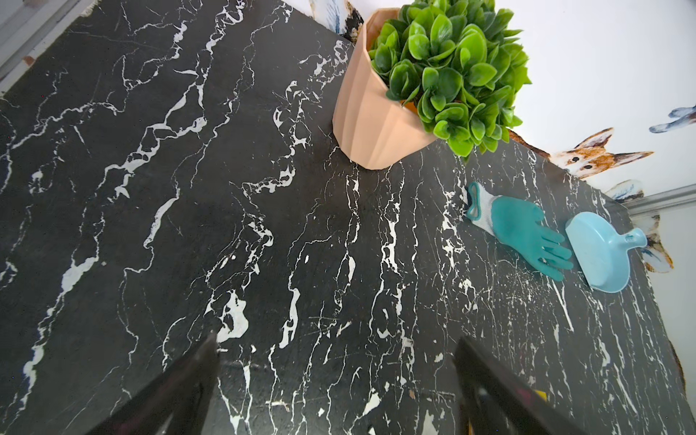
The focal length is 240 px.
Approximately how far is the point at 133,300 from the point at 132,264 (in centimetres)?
2.8

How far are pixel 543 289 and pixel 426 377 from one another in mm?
277

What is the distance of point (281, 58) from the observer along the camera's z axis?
1.092 feet

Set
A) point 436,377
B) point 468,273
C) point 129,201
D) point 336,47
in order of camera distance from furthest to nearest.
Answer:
point 336,47, point 468,273, point 436,377, point 129,201

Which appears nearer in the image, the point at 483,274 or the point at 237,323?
the point at 237,323

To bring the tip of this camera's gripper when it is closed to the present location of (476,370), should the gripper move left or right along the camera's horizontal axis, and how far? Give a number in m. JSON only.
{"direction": "right", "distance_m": 0.048}

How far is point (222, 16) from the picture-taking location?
31.5cm

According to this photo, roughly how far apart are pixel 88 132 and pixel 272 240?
0.612 ft

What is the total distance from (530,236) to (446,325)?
21.6 cm

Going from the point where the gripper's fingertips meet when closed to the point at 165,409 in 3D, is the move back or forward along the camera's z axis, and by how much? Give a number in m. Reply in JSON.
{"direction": "back", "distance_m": 0.034}

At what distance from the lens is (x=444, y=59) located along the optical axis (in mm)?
191

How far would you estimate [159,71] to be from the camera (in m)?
0.262

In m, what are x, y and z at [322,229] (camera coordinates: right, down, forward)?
(-0.022, 0.018, 0.282)

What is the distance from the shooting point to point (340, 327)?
0.842 ft

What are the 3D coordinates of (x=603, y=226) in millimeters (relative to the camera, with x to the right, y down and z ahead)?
(545, 27, 504)

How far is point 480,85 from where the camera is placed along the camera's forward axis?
0.186 m

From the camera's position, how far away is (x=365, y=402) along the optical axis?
0.245 meters

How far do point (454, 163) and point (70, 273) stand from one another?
0.473 m

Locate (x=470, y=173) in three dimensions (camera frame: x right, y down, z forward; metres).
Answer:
(0.223, -0.063, 0.419)

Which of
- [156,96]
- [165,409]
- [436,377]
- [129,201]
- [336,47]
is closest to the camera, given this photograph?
[165,409]

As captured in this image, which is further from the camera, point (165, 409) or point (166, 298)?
point (166, 298)

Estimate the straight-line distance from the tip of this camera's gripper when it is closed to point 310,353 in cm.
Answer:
16.6

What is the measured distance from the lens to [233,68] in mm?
299

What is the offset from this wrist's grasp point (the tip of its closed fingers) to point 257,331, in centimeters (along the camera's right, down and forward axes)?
(-7.7, 5.3, 13.1)

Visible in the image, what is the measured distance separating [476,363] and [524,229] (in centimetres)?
39.1

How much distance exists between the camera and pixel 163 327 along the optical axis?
0.201 m

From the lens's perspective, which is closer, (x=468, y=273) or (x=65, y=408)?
(x=65, y=408)
